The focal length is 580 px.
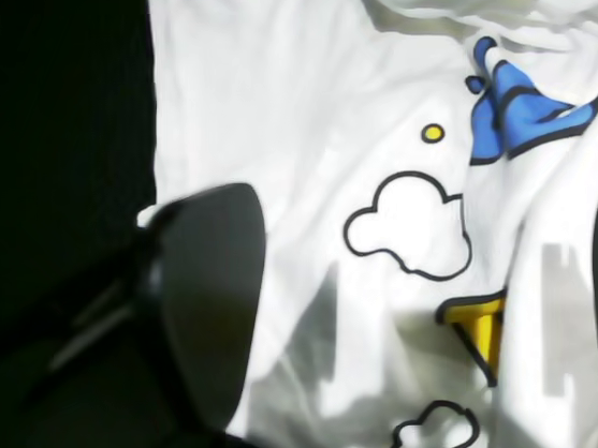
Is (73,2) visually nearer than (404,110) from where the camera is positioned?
No

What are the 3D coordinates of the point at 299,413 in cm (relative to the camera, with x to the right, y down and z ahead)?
(0.0, 7.0, 21.7)

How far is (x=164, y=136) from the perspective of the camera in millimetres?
336

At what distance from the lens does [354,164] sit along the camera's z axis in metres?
0.256

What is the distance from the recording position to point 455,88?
0.869 feet

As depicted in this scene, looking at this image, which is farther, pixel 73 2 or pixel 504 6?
pixel 73 2

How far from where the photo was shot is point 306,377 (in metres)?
0.225

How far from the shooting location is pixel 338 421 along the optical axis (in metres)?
0.210

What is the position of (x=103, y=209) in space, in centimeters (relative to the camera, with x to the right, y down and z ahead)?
(-9.8, -0.6, 34.0)

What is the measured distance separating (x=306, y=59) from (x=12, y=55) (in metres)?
0.202

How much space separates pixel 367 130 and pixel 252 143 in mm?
64

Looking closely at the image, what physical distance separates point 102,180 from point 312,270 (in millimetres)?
156

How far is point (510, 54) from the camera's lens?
260 mm

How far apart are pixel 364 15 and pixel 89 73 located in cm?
16.9

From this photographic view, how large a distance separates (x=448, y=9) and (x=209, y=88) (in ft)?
0.429

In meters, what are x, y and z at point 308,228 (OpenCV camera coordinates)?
(0.005, 0.002, 0.252)

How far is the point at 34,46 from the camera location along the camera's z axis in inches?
16.08

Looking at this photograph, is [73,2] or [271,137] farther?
[73,2]

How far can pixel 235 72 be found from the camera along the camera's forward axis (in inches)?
12.95

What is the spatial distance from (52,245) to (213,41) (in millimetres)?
137

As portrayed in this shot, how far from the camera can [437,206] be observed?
0.235 m
